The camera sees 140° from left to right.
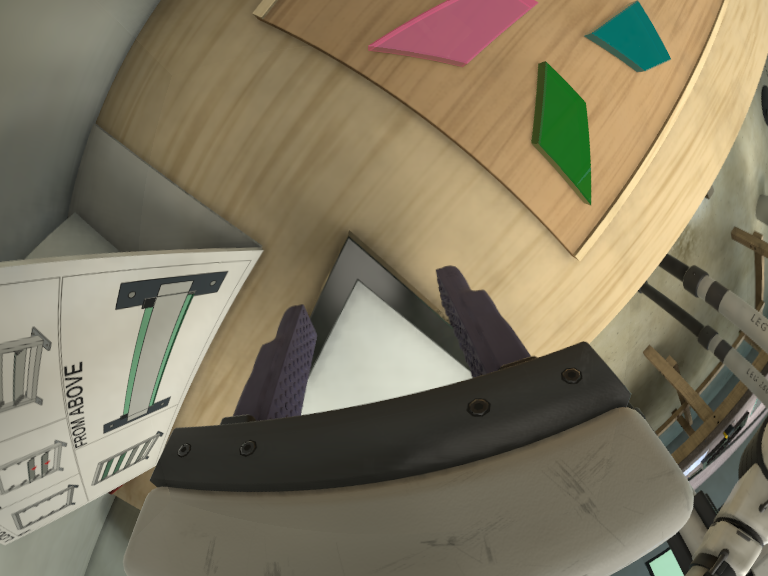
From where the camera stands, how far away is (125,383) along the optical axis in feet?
0.55

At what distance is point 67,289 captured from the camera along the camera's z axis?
89 mm

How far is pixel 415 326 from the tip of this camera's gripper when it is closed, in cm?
8.7

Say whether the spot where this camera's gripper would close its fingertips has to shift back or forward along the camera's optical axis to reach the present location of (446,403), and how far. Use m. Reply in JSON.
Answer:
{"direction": "back", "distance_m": 0.093}

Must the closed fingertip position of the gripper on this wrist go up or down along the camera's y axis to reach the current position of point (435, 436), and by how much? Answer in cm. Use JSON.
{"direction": "down", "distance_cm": 2.0}

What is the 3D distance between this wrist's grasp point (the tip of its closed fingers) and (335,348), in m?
0.11

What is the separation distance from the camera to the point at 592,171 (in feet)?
0.62

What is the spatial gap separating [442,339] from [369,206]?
11.4cm

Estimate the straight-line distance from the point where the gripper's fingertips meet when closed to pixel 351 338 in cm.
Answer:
9.8

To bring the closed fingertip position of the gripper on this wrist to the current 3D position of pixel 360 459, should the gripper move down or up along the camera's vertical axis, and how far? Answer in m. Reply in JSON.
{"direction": "down", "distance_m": 0.024}

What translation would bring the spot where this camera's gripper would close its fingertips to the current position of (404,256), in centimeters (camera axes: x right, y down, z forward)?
(2.0, -3.0, 7.1)

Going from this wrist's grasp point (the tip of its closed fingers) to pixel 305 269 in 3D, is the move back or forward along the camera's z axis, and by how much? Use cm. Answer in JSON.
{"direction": "forward", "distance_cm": 7.1}

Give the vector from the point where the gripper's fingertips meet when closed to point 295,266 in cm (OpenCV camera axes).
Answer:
(-5.9, -2.3, 6.9)

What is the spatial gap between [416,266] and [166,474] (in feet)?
0.65

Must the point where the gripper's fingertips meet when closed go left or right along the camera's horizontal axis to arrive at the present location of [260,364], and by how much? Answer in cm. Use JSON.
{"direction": "left", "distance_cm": 4.2}

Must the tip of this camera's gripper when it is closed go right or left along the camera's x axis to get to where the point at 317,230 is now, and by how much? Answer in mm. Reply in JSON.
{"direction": "left", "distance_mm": 41}

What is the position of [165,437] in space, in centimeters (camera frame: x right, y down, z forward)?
(-27.7, 19.0, 29.9)

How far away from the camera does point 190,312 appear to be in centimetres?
18.7

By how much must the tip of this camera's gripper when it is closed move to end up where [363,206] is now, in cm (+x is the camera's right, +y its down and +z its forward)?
(-0.9, -6.2, 5.3)

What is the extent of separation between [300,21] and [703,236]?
2218 millimetres
